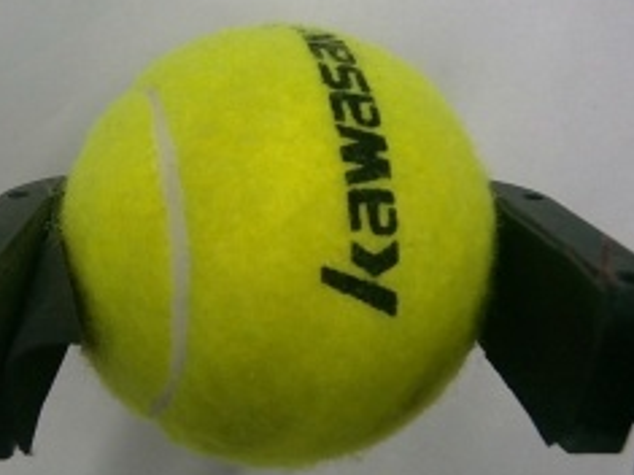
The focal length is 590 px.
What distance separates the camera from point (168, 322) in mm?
59

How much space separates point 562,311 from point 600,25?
84mm

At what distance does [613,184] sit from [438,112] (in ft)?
0.291

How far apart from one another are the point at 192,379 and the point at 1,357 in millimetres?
25

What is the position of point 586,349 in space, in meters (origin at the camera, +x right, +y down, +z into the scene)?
(0.033, 0.014, 0.076)

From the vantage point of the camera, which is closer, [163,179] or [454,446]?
[163,179]

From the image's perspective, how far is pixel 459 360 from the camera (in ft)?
0.245

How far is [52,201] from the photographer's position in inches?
3.47

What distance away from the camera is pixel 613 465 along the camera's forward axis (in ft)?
0.516

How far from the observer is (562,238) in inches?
3.31

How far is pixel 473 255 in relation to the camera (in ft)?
0.231

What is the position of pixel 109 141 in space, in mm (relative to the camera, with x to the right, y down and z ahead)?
(-24, -11, 65)

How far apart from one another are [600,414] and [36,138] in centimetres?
11.4

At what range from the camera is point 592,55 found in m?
0.137

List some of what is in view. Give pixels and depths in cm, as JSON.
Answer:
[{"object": "yellow tennis ball", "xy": [276, 241], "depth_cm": 5.6}]

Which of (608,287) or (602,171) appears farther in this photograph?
(602,171)

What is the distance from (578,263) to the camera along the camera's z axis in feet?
0.258

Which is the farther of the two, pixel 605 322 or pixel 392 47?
pixel 392 47
